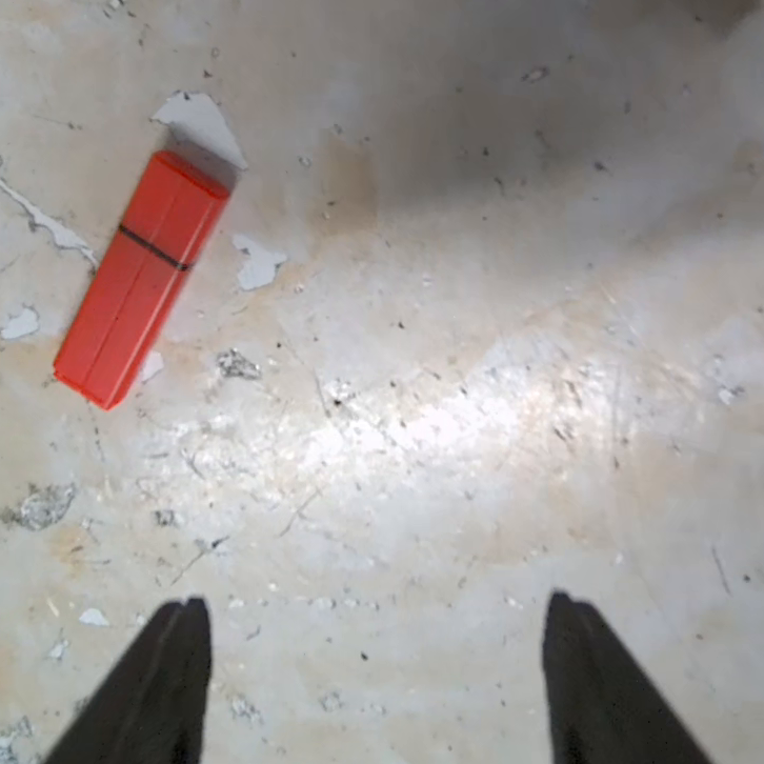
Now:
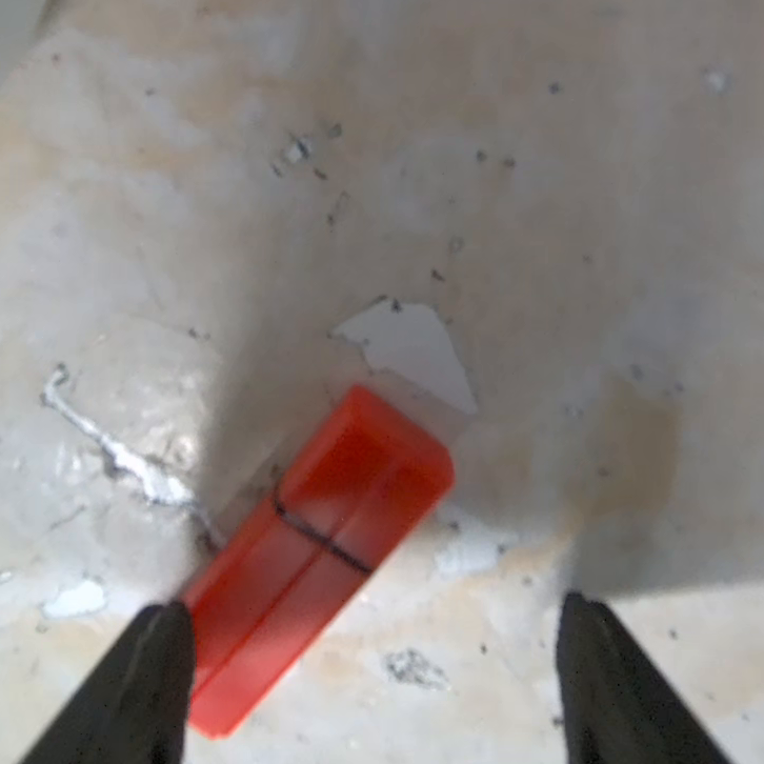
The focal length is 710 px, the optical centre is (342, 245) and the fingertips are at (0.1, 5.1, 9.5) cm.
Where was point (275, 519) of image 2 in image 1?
[122, 240]
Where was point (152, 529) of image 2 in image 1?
[61, 268]
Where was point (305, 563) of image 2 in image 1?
[142, 265]
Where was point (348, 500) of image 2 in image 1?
[162, 219]
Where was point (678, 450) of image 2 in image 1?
[375, 184]
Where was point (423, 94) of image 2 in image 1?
out of view
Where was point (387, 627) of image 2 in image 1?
[214, 332]
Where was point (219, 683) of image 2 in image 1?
[101, 363]
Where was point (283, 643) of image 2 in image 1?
[138, 329]
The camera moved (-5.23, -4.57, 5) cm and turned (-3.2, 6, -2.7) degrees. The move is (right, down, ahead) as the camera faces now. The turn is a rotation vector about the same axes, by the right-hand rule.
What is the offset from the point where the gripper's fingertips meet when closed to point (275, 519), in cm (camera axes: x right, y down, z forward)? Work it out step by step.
Match in image 1: (122, 240)
Lens distortion: small
Corrected for the turn = (122, 240) rotated by (3.2, -6, 2.7) degrees = (38, 187)
Parallax in y = 187 − 519 = -332 px
Pixels from centre = 187 − 245 = -58 px
Depth = (focal length × move down − pixels from centre × move ahead) ÷ parallax = (710 × (-4.57) − (-58) × 5) ÷ (-332) = (-3244.7 − (-290)) ÷ (-332) = -2954.7 ÷ (-332) = 8.9 cm
Right of the camera ≈ -0.9 cm
Down from the camera ≈ 3.2 cm
From the fingertips = (right, down, depth) − fingertips = (-0.9, 3.2, 8.9) − (0.1, 5.1, 9.5) = (-1.0, -1.9, -0.6) cm
Between the fingers? no
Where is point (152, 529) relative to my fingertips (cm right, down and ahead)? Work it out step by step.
Match in image 1: (61, 268)
Lens distortion: small
Corrected for the turn = (61, 268) rotated by (3.2, -6, 2.7) degrees = (-29, 213)
Parallax in y = 213 − 529 = -316 px
Pixels from centre = 213 − 245 = -32 px
Depth = (focal length × move down − pixels from centre × move ahead) ÷ parallax = (710 × (-4.57) − (-32) × 5) ÷ (-316) = (-3244.7 − (-160)) ÷ (-316) = -3084.7 ÷ (-316) = 9.8 cm
Right of the camera ≈ -2.6 cm
Down from the camera ≈ 3.7 cm
From the fingertips = (right, down, depth) − fingertips = (-2.6, 3.7, 9.8) − (0.1, 5.1, 9.5) = (-2.7, -1.4, 0.3) cm
Between the fingers? maybe
